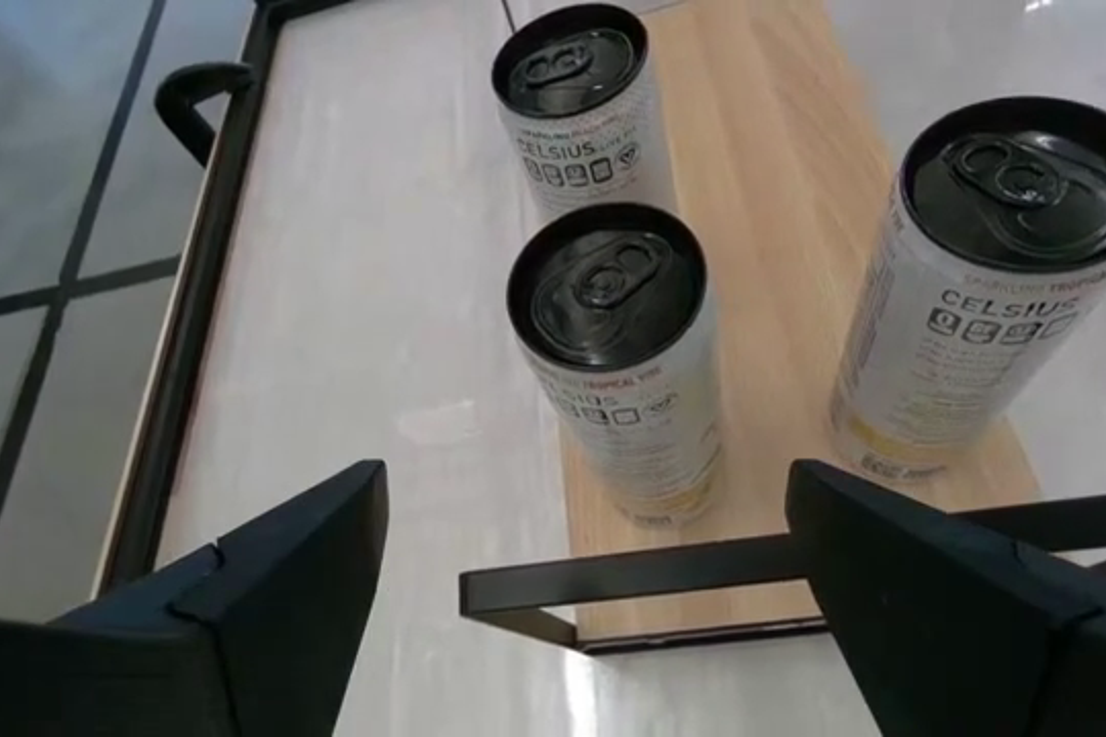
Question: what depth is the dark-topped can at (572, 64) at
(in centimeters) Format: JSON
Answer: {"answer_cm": 21.9}

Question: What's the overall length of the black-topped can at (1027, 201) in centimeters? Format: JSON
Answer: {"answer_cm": 13.9}

